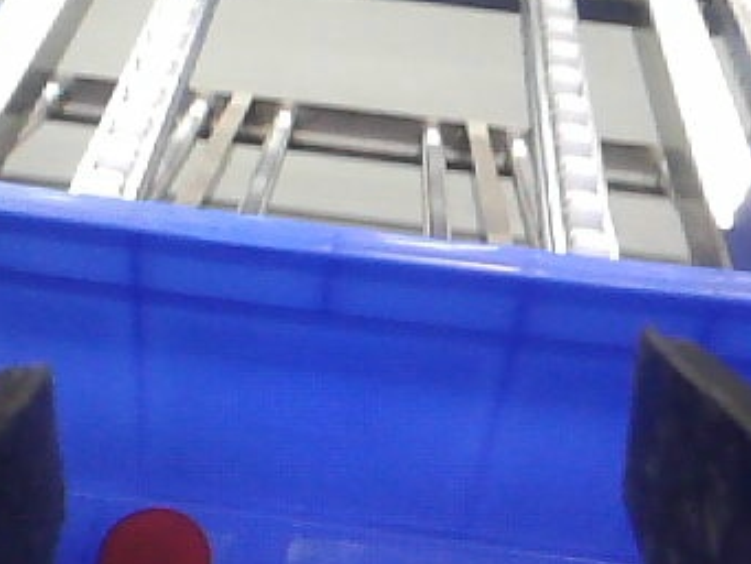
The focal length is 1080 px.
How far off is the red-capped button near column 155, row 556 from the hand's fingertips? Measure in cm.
Approximately 28.4 cm.
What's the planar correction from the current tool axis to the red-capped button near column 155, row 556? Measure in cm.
6.1 cm to the left, 19.3 cm down.
